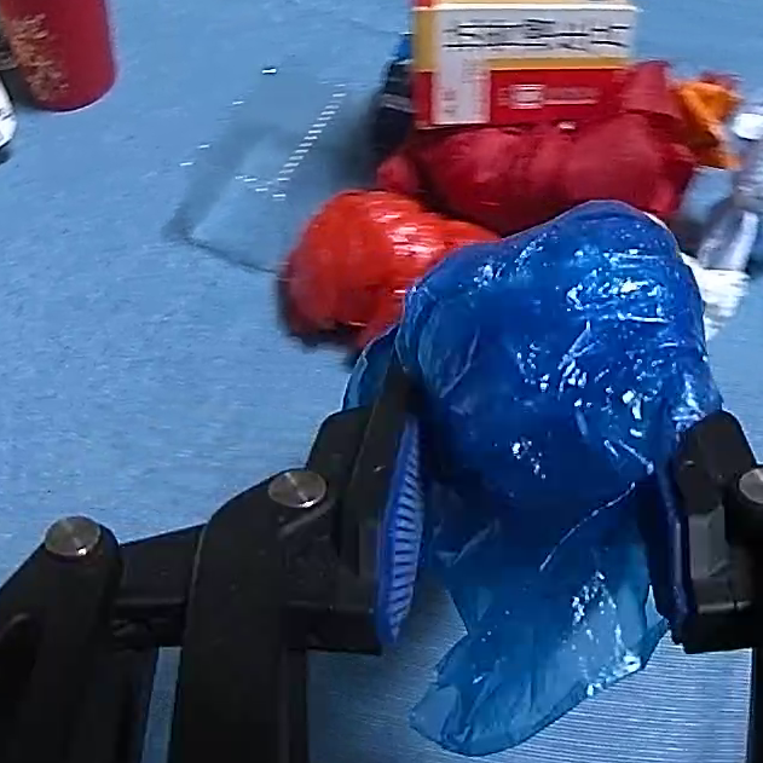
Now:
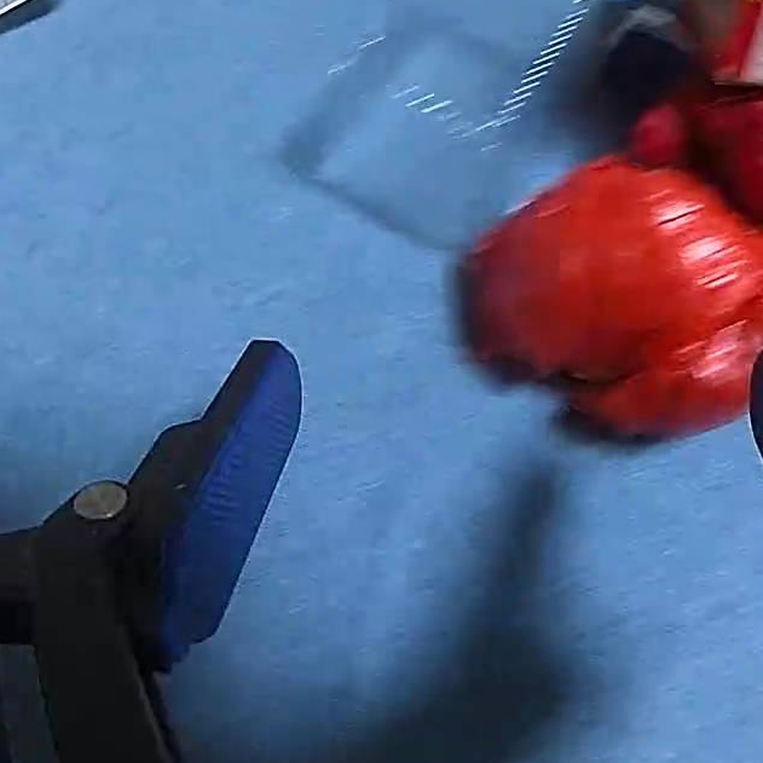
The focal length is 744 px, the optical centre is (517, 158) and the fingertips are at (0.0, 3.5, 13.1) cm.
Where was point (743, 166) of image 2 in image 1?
[443, 180]
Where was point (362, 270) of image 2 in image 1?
[222, 290]
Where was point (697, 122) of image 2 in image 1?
[418, 158]
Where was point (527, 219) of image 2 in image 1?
[298, 238]
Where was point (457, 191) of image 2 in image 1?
[276, 234]
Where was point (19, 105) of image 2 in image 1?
out of view
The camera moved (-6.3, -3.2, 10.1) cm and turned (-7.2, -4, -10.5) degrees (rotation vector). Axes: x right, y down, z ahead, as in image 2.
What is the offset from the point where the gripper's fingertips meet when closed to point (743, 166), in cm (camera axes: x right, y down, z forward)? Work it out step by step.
In image 1: (443, 180)
Lens distortion: small
With the camera's turn undone = (443, 180) rotated by (7.2, 4, 10.5) degrees = (501, 78)
Shift in x = 501 - 743 = -242 px
Pixels from centre = 501 - 517 = -16 px
Depth = (focal length × move right - pixels from centre × move ahead) / shift = (744 × (-6.3) - (-16) × 10.1) / (-242) = (-4687.2 - (-161.6)) / (-242) = -4525.6 / (-242) = 18.7 cm
Right of the camera ≈ 5.9 cm
Down from the camera ≈ 0.2 cm
Offset = (right, down, depth) - fingertips = (5.9, 0.2, 18.7) - (0.0, 3.5, 13.1) = (5.9, -3.3, 5.6) cm
Between the fingers? no
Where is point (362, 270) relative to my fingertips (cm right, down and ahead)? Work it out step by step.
In image 1: (222, 290)
Lens distortion: large, but it has little effect on this depth
With the camera's turn undone = (222, 290) rotated by (7.2, 4, 10.5) degrees = (273, 144)
Shift in y = 144 - 270 = -126 px
Pixels from centre = 144 - 158 = -14 px
Depth = (focal length × move down - pixels from centre × move ahead) / shift = (744 × (-3.2) - (-14) × 10.1) / (-126) = (-2380.8 - (-141.4)) / (-126) = -2239.4 / (-126) = 17.8 cm
Right of the camera = (x - centre x) × depth / focal length = (362 - 517) × 17.8 / 744 = -3.7 cm
Down from the camera = (y - centre y) × depth / focal length = (270 - 158) × 17.8 / 744 = 2.7 cm
Offset = (right, down, depth) - fingertips = (-3.7, 2.7, 17.8) - (0.0, 3.5, 13.1) = (-3.7, -0.8, 4.7) cm
Between the fingers? no
